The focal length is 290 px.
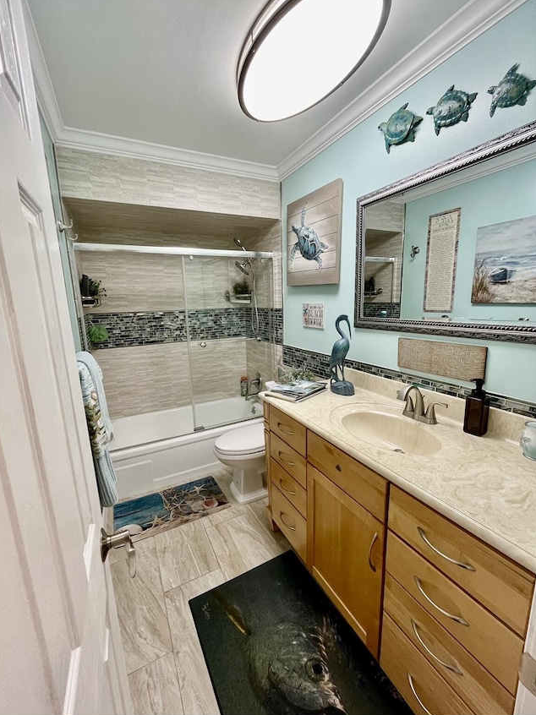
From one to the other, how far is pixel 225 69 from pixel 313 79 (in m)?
0.46

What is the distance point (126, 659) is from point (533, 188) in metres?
2.26

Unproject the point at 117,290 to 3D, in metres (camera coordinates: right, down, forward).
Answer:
(-1.40, -0.63, 2.70)

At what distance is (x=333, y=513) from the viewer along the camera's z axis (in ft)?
3.91

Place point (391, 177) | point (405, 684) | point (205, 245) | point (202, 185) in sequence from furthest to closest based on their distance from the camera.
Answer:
point (205, 245), point (202, 185), point (391, 177), point (405, 684)

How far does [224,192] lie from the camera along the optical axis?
217 centimetres

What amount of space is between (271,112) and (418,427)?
62.1 inches

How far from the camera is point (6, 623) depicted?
0.27 m

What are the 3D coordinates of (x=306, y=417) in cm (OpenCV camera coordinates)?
(18, 28, 133)

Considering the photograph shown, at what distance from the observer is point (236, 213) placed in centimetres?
222

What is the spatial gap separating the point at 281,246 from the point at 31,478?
7.55 ft

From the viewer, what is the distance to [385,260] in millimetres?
1526

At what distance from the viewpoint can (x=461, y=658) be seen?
0.75 m

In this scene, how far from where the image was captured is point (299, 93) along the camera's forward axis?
1.22 meters

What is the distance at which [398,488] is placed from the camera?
2.93ft

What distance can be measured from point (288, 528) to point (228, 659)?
644 mm

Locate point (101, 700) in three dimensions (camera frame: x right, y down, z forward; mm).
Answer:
(-235, 484, 409)

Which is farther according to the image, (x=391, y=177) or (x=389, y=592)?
(x=391, y=177)

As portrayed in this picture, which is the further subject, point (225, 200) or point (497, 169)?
point (225, 200)

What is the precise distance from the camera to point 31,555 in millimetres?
330

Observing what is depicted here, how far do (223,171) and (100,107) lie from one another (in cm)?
82

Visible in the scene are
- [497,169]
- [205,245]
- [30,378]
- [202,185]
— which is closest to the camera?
[30,378]
